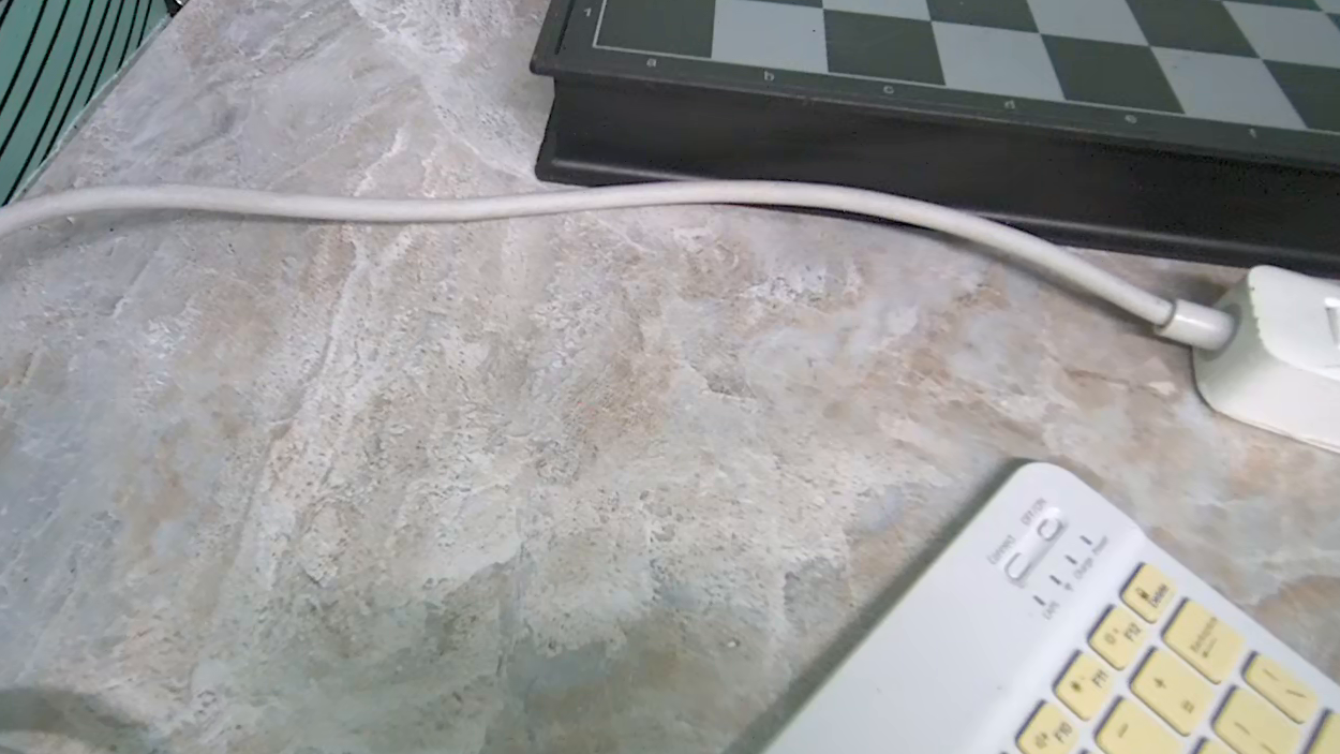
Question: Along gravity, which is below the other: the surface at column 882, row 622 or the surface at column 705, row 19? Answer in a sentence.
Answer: Of the surface at column 882, row 622 and the surface at column 705, row 19, the surface at column 882, row 622 is lower.

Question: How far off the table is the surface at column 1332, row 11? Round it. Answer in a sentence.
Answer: Measured up from the table, the surface at column 1332, row 11 is at 4 centimeters.

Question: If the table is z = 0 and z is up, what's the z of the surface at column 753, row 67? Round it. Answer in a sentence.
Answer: Relative to the table, the height of the surface at column 753, row 67 is 4 centimeters.

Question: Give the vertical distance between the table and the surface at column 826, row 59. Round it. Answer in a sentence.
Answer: Measured up from the table, the surface at column 826, row 59 is at 4 centimeters.

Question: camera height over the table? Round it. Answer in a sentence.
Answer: The camera is 18 centimeters above the table.

